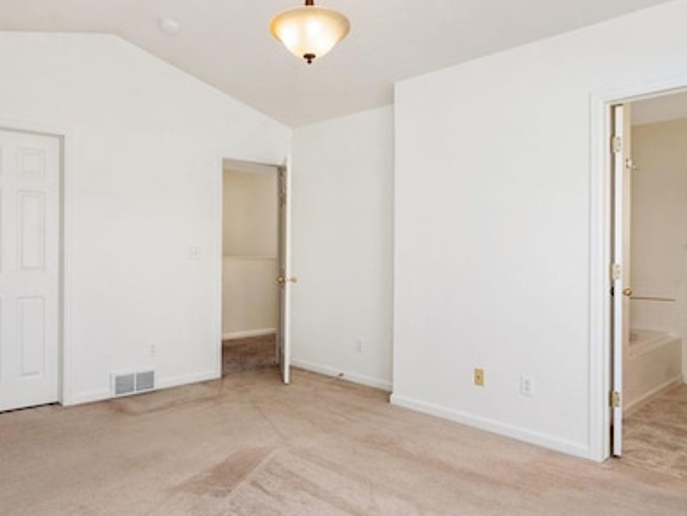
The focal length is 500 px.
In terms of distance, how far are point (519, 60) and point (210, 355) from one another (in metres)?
3.37

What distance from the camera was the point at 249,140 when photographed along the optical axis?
15.9ft

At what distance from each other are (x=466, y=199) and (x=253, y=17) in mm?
1916

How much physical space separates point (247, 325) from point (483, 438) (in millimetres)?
4345

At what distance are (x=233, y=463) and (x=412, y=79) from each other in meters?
2.97

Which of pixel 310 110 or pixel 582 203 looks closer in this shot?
pixel 582 203

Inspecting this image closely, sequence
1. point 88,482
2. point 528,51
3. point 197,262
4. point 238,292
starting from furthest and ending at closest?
point 238,292
point 197,262
point 528,51
point 88,482

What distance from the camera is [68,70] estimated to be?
3617 millimetres

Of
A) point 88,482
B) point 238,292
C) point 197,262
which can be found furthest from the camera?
point 238,292

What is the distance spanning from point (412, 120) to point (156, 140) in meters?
2.10

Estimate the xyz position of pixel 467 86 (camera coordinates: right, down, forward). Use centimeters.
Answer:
(82, -117, 363)

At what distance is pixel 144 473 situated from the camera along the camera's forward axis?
2521 mm

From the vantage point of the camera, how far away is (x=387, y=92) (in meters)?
4.21

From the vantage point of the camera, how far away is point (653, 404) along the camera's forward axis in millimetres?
4345

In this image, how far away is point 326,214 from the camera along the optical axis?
499 cm

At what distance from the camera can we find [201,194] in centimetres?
444

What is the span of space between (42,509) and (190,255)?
8.37ft

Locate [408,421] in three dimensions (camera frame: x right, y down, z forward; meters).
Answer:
(0.44, 1.15, 3.59)

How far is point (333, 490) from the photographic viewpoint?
96.9 inches

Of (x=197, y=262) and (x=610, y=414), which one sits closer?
(x=610, y=414)

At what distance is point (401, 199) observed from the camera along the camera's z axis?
4003 millimetres

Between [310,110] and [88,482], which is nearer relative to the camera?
[88,482]

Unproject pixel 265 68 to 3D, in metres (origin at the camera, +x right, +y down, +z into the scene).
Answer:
(-0.65, -1.53, 4.09)
